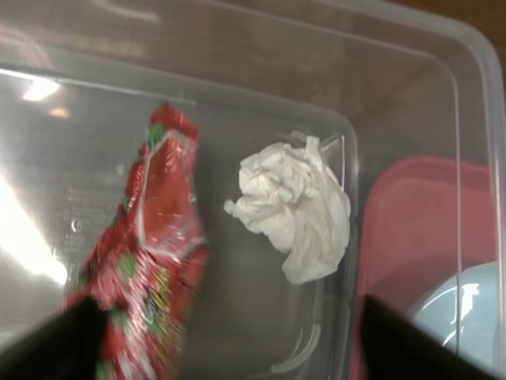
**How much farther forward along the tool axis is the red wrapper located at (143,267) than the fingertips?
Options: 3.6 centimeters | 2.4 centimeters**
3.6 centimeters

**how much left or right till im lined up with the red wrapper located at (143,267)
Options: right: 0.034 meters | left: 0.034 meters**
left: 0.034 meters

